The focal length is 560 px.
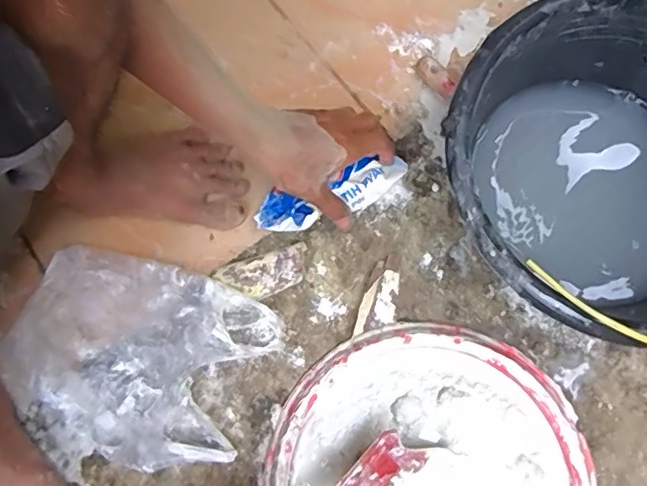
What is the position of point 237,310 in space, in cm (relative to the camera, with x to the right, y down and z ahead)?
(-9.0, 7.0, 58.3)

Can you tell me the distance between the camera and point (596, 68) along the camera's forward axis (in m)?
0.545

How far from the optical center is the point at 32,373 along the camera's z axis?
56.6 cm

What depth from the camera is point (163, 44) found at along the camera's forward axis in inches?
17.76

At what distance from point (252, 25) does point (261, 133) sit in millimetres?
267

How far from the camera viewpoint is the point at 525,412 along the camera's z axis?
557 millimetres

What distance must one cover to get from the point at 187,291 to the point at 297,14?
370 mm

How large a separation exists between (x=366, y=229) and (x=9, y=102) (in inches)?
15.91

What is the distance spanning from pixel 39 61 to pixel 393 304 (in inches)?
16.68

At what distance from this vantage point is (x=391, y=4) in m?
0.682

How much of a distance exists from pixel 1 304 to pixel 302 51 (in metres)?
0.446

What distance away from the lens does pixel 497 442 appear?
55.1cm

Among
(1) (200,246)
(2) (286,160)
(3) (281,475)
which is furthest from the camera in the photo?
(1) (200,246)

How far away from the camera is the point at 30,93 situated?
0.887ft

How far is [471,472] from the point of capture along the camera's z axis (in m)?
0.545

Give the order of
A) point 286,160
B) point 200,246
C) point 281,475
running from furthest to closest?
1. point 200,246
2. point 281,475
3. point 286,160

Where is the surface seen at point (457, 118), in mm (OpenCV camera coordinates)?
(108, -101, 450)

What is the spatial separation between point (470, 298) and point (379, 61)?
0.299 m

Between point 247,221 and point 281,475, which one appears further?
point 247,221

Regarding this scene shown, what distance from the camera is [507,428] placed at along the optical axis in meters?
0.555

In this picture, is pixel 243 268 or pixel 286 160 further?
pixel 243 268

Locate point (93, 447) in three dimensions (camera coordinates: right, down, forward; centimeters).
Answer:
(-22.9, 20.3, 56.0)
